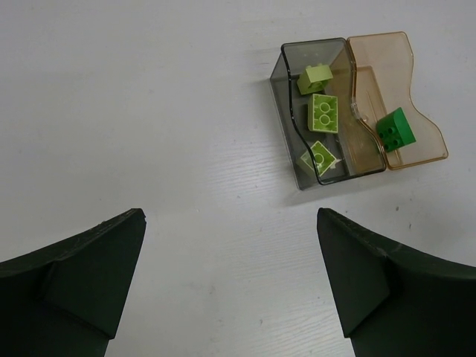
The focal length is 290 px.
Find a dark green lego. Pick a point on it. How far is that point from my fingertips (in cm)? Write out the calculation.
Where the fingertips would meet: at (228, 214), depth ≈ 14.9 cm
Dark green lego: at (394, 130), depth ≈ 35.4 cm
Forward = object depth - fingertip depth = 35.4 - 14.9 = 20.5 cm
Right of the fingertips ≈ 19.5 cm
Down from the fingertips ≈ -8.0 cm
Distance = sqrt(forward^2 + right^2 + down^2) = sqrt(20.5^2 + 19.5^2 + (-8.0)^2) = 29.4 cm
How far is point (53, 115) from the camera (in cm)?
32.3
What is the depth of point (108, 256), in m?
0.112
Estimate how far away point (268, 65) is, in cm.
37.9
